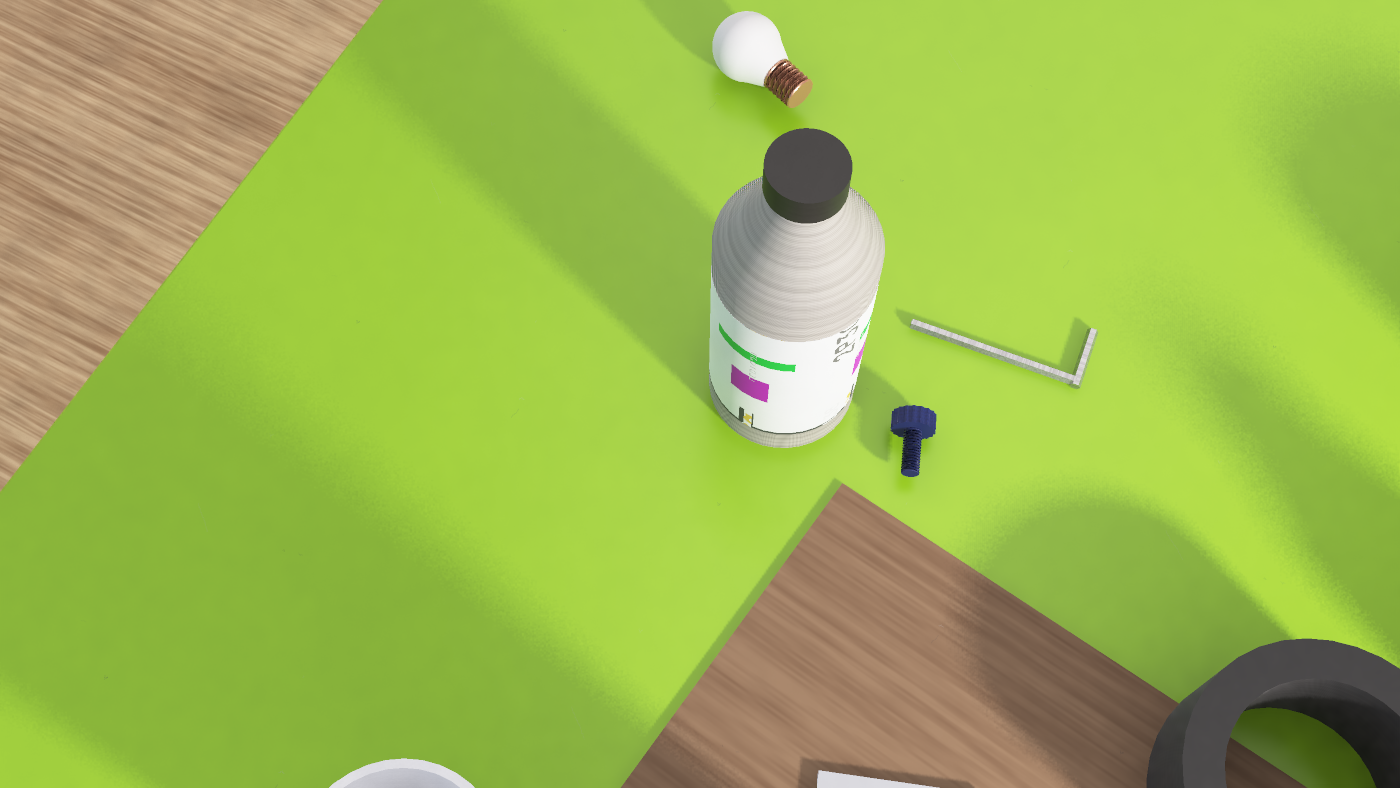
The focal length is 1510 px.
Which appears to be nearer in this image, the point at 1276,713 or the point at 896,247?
the point at 1276,713

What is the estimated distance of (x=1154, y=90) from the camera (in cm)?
72.9

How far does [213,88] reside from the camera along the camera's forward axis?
1.856 m

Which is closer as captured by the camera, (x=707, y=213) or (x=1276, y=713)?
(x=1276, y=713)

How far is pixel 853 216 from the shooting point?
531mm

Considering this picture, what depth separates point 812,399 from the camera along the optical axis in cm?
60.8

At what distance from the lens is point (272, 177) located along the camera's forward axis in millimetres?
707

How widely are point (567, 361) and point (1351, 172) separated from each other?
1.244 ft

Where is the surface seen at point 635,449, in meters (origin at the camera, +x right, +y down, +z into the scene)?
(-0.028, 0.024, 0.651)

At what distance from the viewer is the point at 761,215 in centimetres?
52.6

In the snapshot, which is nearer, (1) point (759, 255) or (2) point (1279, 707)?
(1) point (759, 255)

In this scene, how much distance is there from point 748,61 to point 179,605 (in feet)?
1.148

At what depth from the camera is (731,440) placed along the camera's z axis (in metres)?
0.653

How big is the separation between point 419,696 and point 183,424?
0.535ft

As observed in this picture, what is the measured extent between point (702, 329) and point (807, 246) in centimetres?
15.7

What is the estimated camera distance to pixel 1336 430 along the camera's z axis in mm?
656

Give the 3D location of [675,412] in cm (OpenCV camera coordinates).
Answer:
(-1.1, 0.8, 65.8)
